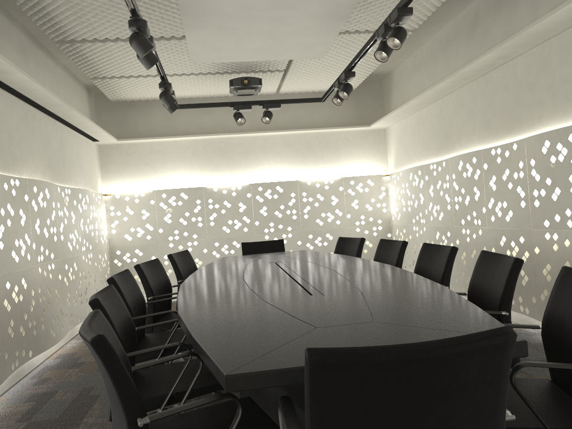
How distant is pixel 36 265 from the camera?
12.3ft

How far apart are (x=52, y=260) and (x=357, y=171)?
391cm

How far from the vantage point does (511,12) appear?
12.1ft

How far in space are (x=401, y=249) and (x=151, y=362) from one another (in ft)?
7.12

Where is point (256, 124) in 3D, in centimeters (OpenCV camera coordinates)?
(-39, -117, 640)

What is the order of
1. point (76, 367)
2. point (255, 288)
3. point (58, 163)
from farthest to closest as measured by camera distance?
point (58, 163), point (76, 367), point (255, 288)

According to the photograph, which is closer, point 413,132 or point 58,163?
point 58,163

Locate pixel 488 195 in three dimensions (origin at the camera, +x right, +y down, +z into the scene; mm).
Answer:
(1657, -158, 4055)

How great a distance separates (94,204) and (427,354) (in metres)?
5.25

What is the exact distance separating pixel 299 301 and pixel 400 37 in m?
1.64

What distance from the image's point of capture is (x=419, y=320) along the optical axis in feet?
4.87

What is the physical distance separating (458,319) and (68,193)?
13.6 feet

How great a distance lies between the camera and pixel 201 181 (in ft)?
20.7

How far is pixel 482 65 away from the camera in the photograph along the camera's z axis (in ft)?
12.5

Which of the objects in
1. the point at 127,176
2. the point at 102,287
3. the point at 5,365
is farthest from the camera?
the point at 127,176

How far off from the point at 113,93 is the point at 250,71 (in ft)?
5.32

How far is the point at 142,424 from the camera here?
116 cm

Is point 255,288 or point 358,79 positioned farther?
point 358,79

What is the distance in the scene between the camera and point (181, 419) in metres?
1.57

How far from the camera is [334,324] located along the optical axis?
1.52 m

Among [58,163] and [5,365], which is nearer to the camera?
[5,365]

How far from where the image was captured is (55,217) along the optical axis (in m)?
4.20

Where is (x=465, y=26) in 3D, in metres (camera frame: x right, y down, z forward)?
(1.58, -1.65, 4.35)
